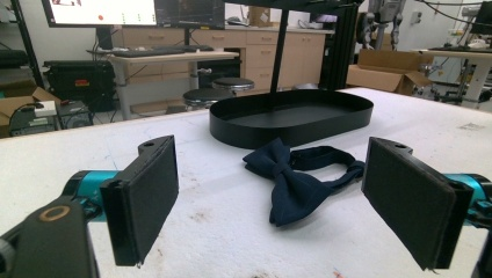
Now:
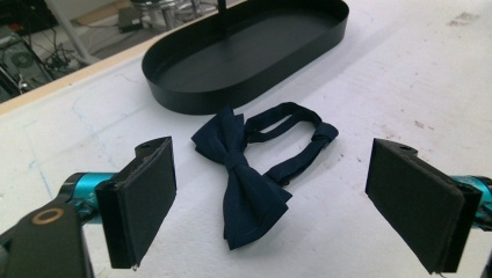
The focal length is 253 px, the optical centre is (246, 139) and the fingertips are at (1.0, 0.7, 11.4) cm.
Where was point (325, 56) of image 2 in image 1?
[353, 132]
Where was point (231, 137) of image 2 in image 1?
[280, 154]
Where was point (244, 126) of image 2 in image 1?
[290, 153]
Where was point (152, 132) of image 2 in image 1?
[208, 154]
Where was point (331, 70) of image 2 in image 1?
[359, 139]
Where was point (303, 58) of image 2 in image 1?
[334, 128]
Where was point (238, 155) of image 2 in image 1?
[286, 165]
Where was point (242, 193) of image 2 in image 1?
[290, 188]
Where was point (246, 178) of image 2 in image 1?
[294, 176]
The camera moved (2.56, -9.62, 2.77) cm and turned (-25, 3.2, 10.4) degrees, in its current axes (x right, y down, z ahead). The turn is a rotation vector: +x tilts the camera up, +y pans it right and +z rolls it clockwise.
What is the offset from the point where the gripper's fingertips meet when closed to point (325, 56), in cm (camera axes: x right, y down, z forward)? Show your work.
In image 1: (353, 132)
Lens distortion: small
With the camera's turn undone = (353, 132) rotated by (25, -3.2, -10.4) degrees = (336, -7)
Disparity in y = -7 - 56 = -63 px
Pixels from centre = -7 - 139 = -146 px
Depth = (focal length * move down - pixels from centre * move ahead) / disparity = (253 * (-9.62) - (-146) * 2.77) / (-63) = (-2433.86 - (-404.42)) / (-63) = -2029.44 / (-63) = 32.2 cm
Right of the camera ~ 10.2 cm
Down from the camera ~ -10.7 cm
From the fingertips = (right, down, depth) - fingertips = (10.2, -10.7, 32.2) - (1.0, 0.7, 11.4) = (9.2, -11.4, 20.8) cm
Would the fingertips close on that exact spot? no
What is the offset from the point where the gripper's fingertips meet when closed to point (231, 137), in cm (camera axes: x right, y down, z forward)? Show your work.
In image 1: (280, 154)
Lens distortion: small
With the camera's turn undone = (280, 154) rotated by (25, -3.2, -10.4) degrees = (259, 34)
Disparity in y = 34 - 137 = -103 px
Pixels from centre = 34 - 139 = -105 px
Depth = (focal length * move down - pixels from centre * move ahead) / disparity = (253 * (-9.62) - (-105) * 2.77) / (-103) = (-2433.86 - (-290.85)) / (-103) = -2143.01 / (-103) = 20.8 cm
Right of the camera = (x - centre x) * depth / focal length = (231 - 246) * 20.8 / 253 = -1.2 cm
Down from the camera = (y - centre y) * depth / focal length = (137 - 139) * 20.8 / 253 = -0.2 cm
From the fingertips = (right, down, depth) - fingertips = (-1.2, -0.2, 20.8) - (1.0, 0.7, 11.4) = (-2.2, -0.9, 9.4) cm
Would the fingertips close on that exact spot? no
